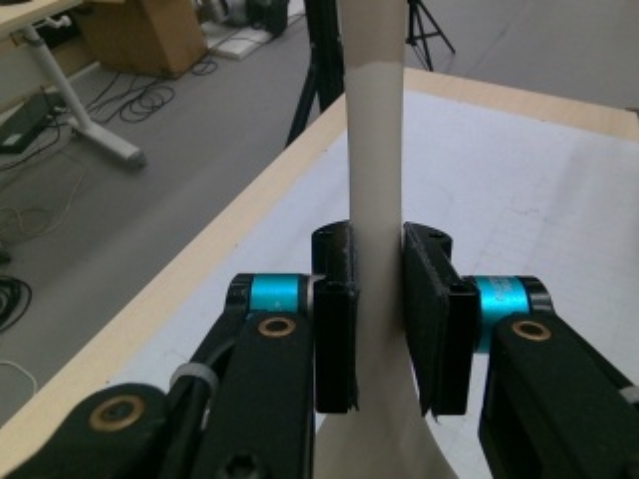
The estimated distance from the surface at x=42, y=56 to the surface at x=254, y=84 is 82.6 cm.
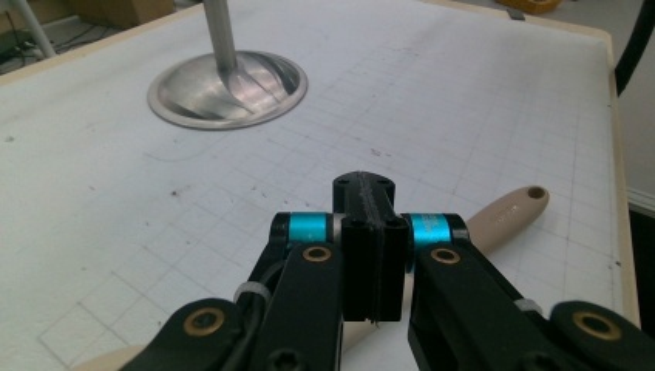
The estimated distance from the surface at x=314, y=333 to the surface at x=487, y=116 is 30.0 cm.
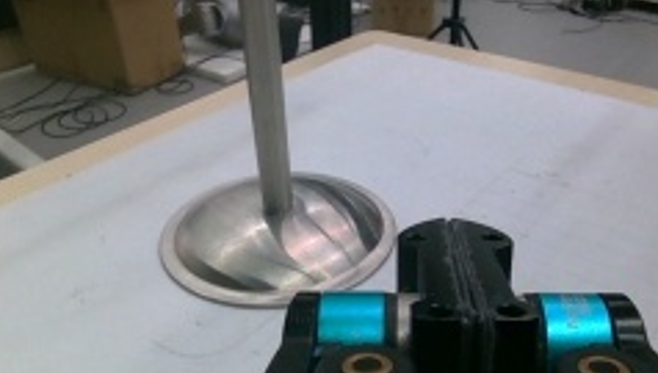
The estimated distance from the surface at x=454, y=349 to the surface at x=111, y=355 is 27.3 cm.
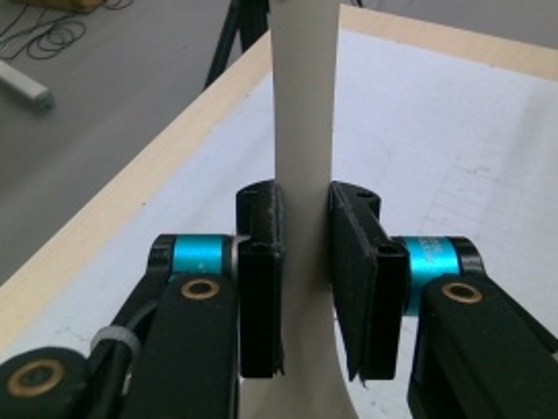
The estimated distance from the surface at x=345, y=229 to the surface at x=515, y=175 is 44.2 cm.
